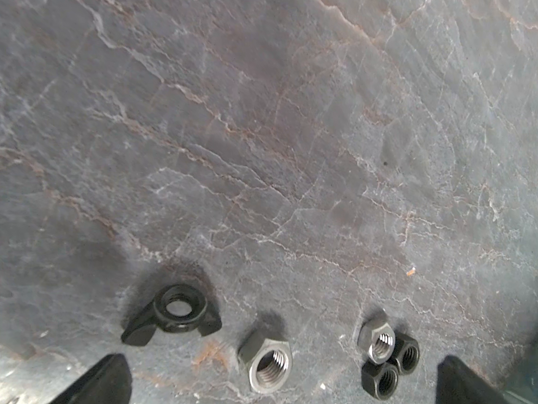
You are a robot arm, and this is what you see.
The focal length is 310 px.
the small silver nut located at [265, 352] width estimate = 2 centimeters
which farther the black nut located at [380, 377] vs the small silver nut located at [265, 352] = the black nut
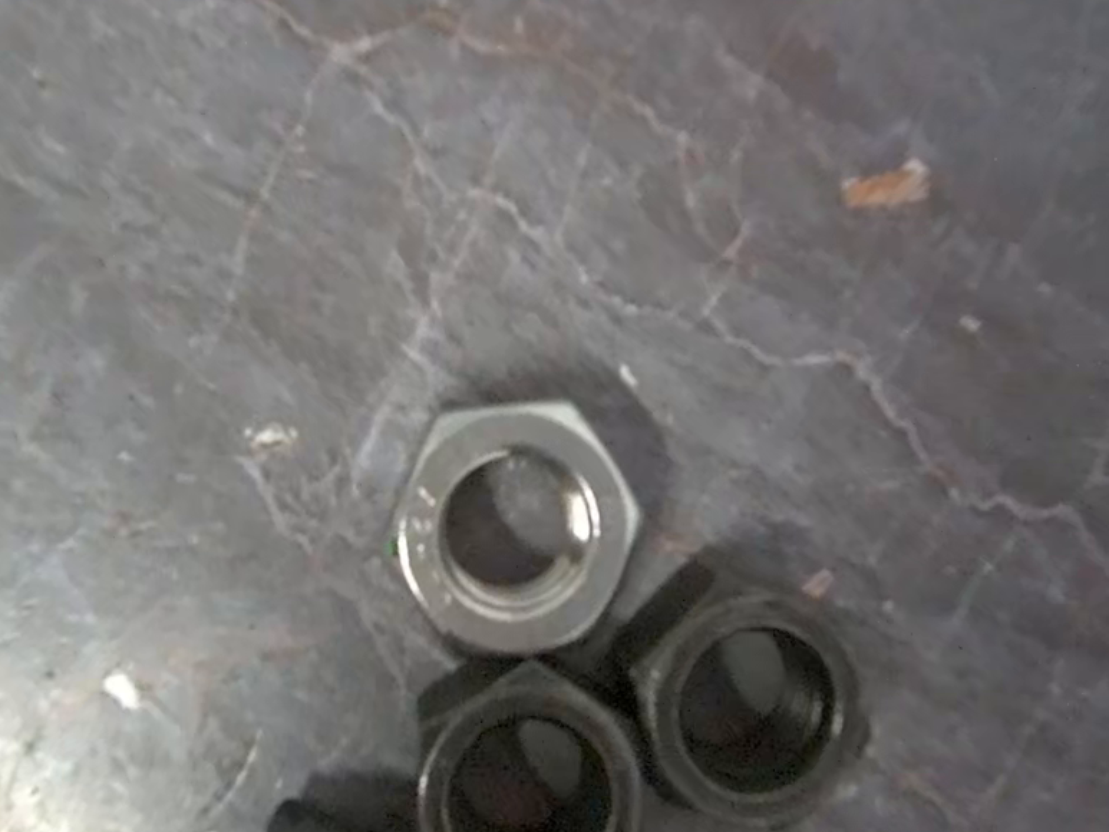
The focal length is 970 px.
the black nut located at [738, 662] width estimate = 2 centimeters
